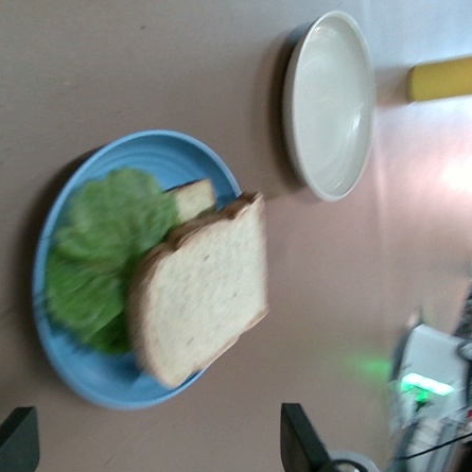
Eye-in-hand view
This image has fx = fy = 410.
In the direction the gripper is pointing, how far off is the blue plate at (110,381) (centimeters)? 13.3 cm.
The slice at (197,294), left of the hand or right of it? The answer is right.
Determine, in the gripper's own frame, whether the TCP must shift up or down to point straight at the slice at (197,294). Go up.
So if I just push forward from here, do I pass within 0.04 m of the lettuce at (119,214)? Nope.
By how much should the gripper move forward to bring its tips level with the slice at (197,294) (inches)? It's 5.1 in.
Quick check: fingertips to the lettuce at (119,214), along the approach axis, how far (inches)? 4.1 in along the approach axis.
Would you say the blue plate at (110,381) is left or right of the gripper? Left, I think.
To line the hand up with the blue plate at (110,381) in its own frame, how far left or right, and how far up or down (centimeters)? Shift 4.6 cm left and 3.9 cm down.
